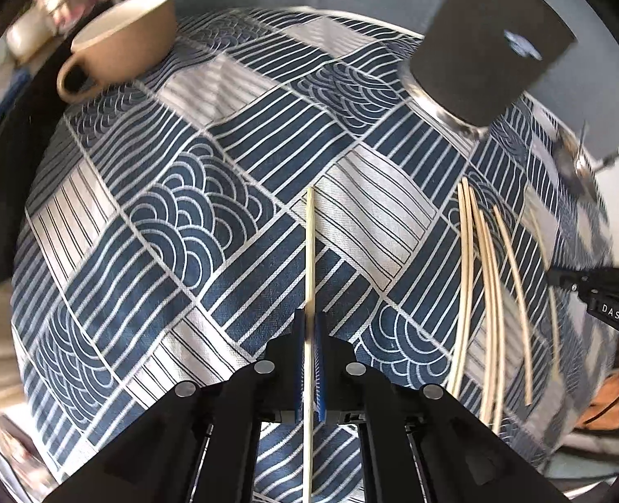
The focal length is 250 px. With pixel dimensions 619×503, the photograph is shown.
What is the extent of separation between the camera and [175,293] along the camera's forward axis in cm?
13.3

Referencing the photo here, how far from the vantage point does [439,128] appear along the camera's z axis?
0.645ft

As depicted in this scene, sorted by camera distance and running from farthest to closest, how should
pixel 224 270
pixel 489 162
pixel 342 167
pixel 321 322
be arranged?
pixel 489 162 → pixel 342 167 → pixel 224 270 → pixel 321 322

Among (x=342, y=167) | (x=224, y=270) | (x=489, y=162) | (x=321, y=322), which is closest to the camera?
(x=321, y=322)

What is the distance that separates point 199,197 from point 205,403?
122 millimetres

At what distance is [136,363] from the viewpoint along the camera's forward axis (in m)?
0.12

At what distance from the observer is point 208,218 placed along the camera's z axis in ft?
0.47

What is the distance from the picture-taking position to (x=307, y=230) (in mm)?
152

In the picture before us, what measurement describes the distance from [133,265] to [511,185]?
13.44 inches

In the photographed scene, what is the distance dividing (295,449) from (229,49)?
1.105ft

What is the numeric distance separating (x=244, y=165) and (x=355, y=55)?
0.18m

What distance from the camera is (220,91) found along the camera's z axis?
0.17 meters

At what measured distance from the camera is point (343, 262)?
5.98 inches

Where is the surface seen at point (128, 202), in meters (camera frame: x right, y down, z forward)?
(-0.124, -0.035, 0.139)

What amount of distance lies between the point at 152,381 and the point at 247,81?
9.30 inches

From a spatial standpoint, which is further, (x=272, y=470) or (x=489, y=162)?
(x=489, y=162)

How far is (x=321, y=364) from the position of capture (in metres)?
0.08

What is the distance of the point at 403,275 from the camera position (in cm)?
15.7

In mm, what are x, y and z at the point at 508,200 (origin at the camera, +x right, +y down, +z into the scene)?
(202, -54, 194)

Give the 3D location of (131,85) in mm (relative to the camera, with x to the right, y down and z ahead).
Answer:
(-173, -165, 159)

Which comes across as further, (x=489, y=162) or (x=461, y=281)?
(x=489, y=162)

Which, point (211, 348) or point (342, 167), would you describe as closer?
point (211, 348)

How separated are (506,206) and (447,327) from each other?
0.15 meters
